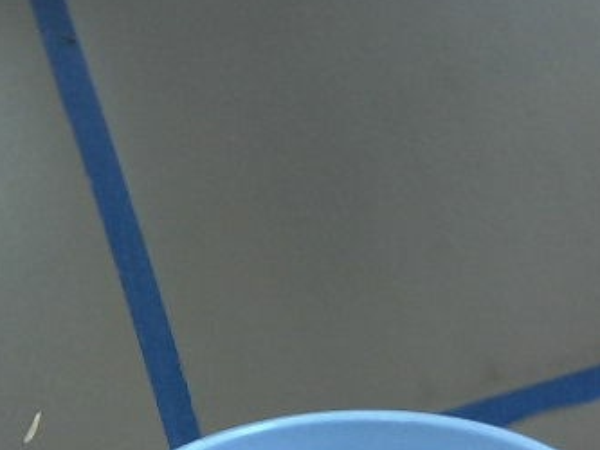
The distance between the lens and the spot at column 539, row 175 is 10.1 in.
The direct distance between the spot at column 444, row 166 and the spot at column 337, row 53 works out to 1.8 in.
Looking through the camera, the spot at column 337, row 53 is about 10.1 in away.
From where the picture was taken, the spot at column 559, row 425 is about 9.8 in away.
The estimated depth of the spot at column 444, row 166 from the camera is 10.0 in.
The distance between the lens and the spot at column 35, row 116 is 9.8 in.
